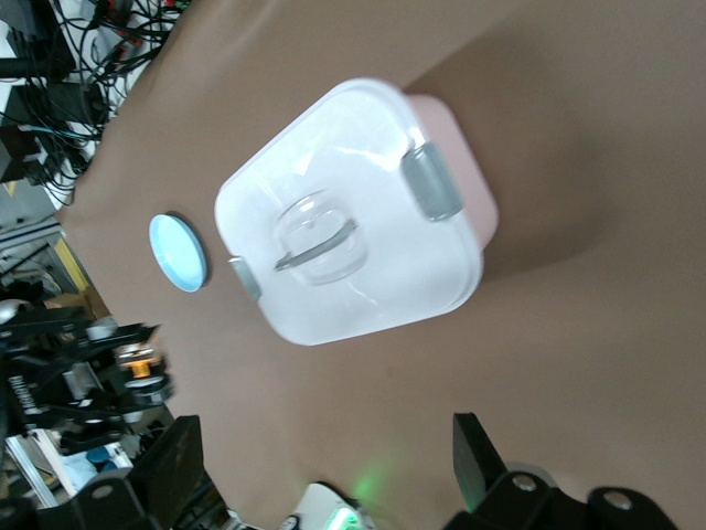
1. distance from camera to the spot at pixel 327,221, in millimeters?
Around 456 millimeters.
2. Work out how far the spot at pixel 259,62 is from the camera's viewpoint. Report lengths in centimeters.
62.2 centimeters.
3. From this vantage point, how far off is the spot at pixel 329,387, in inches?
It's about 32.9 inches away.
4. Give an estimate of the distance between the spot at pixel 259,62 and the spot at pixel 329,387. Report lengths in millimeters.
Straight line: 582 millimeters.
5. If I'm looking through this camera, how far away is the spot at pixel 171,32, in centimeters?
Its depth is about 70.9 centimeters.
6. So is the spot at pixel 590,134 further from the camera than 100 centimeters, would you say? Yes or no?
no
